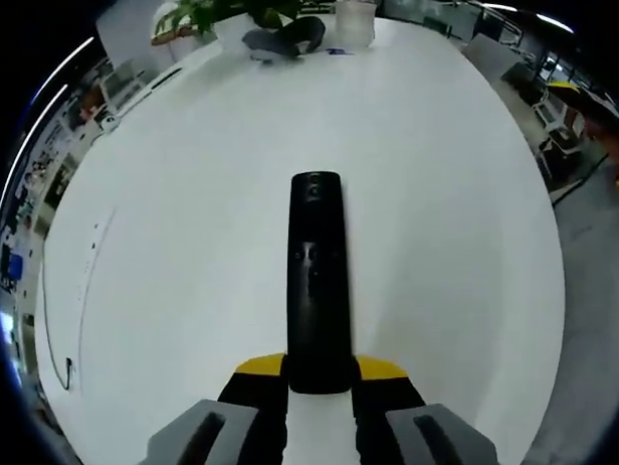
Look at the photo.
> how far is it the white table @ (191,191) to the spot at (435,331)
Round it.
Approximately 10 in.
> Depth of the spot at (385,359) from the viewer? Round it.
5 in or so.
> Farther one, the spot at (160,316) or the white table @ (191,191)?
the white table @ (191,191)
